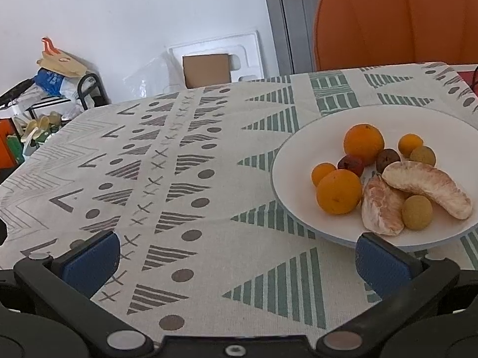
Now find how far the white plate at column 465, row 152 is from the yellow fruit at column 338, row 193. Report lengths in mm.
137 mm
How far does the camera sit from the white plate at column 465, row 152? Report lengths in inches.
11.9 in
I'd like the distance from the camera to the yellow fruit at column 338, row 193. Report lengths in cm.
29.3 cm
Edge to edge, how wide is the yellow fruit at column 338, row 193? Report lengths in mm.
38 mm
